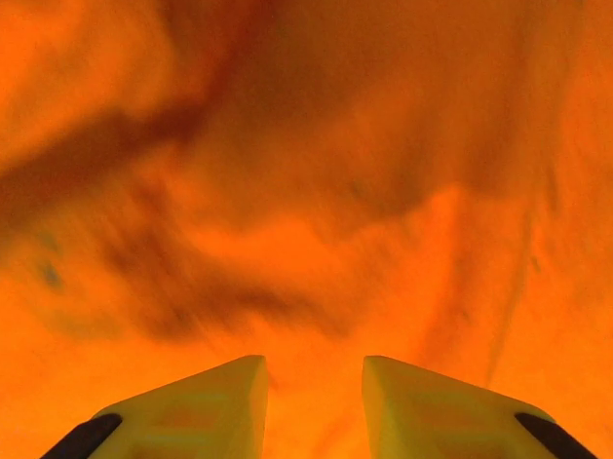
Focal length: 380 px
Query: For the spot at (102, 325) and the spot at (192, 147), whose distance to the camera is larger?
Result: Comparing how far the spot at (102, 325) and the spot at (192, 147) are from the camera, the farther is the spot at (102, 325).
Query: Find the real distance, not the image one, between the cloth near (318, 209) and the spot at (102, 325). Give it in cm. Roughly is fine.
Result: From the cloth near (318, 209) to the spot at (102, 325) it is 10 cm.
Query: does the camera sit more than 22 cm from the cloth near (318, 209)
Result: no
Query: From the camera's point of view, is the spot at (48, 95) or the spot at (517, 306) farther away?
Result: Between the spot at (517, 306) and the spot at (48, 95), the greater distance from the camera belongs to the spot at (517, 306).
